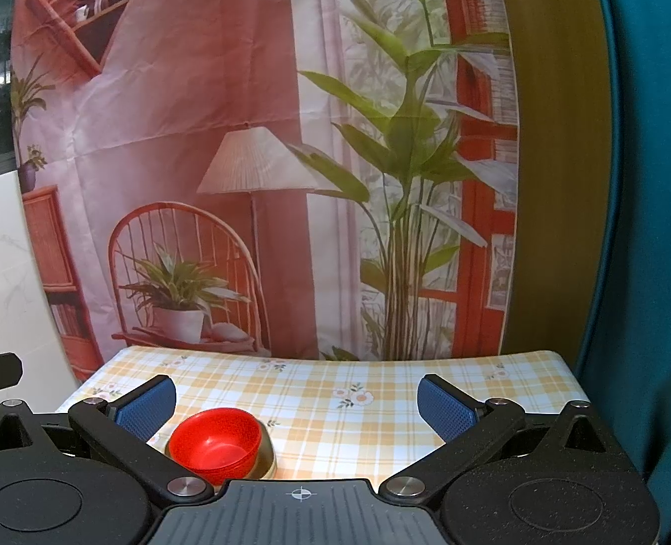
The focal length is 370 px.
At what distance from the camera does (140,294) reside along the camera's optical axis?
2.709ft

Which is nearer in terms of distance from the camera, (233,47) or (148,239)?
(233,47)

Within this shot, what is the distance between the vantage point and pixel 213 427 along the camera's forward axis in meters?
0.456

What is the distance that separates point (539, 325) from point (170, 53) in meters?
0.972

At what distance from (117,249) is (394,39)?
763mm

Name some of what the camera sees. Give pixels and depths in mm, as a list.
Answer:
- yellow checked tablecloth (364,420): 539 mm

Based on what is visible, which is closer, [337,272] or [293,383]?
[293,383]

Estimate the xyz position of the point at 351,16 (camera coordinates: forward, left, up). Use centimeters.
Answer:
(55.0, -4.0, 45.5)

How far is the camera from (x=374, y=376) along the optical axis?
65.1 cm

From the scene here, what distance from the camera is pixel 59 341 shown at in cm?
104.8

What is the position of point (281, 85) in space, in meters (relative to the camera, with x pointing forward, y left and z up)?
(0.613, 0.091, 0.342)

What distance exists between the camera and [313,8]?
553mm

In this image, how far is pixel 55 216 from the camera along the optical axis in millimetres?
783

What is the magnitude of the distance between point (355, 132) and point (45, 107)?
0.802m

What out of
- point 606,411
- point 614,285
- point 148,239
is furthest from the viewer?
point 148,239

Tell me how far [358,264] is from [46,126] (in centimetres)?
86.8

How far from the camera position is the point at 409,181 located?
25.36 inches

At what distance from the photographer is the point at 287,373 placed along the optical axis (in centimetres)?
67.3
